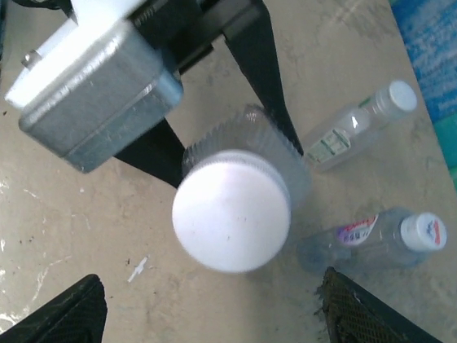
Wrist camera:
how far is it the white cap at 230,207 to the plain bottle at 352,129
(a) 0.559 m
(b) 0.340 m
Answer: b
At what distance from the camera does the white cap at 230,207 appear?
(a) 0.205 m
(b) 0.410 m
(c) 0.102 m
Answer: c
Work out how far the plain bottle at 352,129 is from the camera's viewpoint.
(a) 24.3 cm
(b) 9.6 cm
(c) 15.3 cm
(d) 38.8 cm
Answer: d
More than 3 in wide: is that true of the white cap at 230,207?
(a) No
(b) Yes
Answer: a
